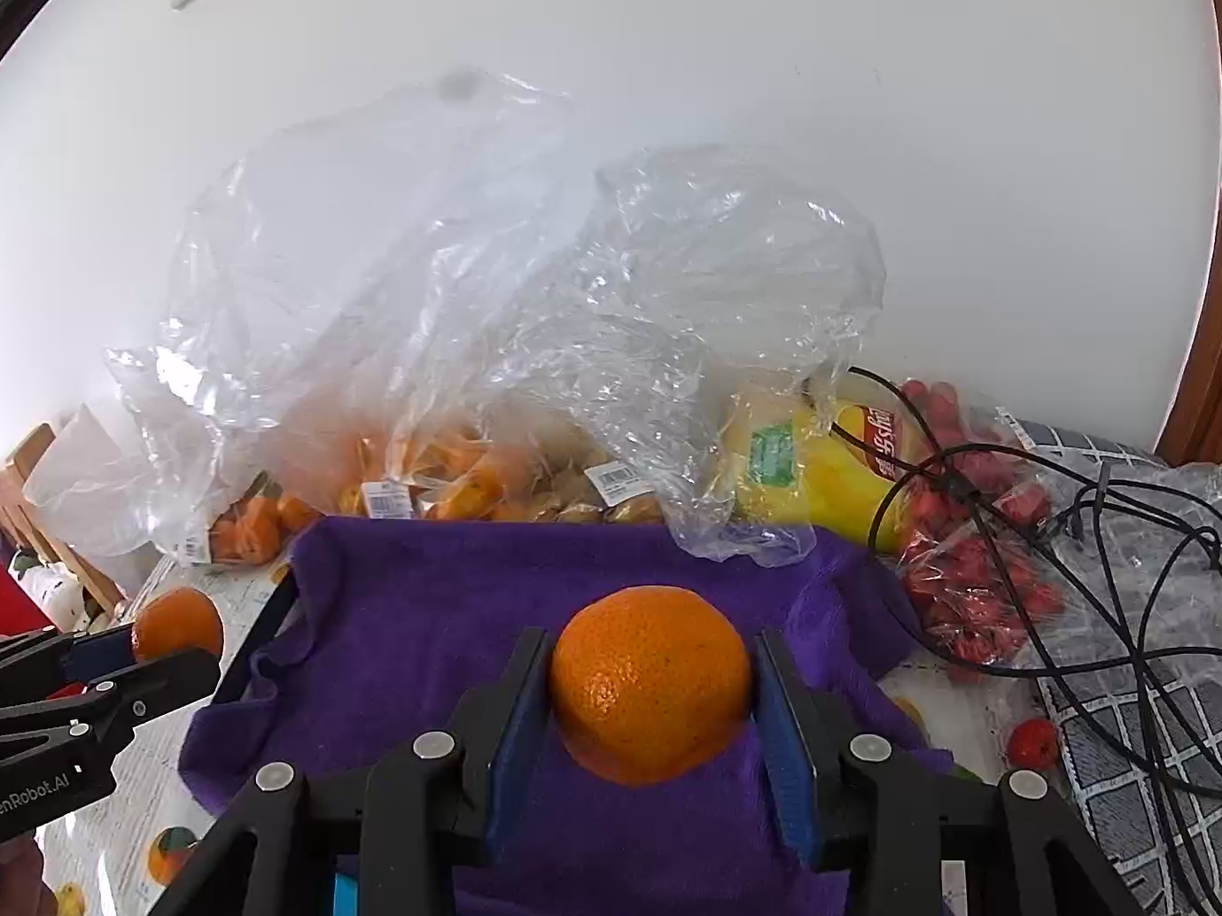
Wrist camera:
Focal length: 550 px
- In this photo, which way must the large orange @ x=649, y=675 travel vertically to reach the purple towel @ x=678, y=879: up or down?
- down
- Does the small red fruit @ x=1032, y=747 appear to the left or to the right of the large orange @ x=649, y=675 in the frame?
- right
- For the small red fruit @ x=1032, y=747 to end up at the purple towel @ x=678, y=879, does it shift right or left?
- left
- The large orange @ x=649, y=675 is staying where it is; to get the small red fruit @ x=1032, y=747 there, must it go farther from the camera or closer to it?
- closer
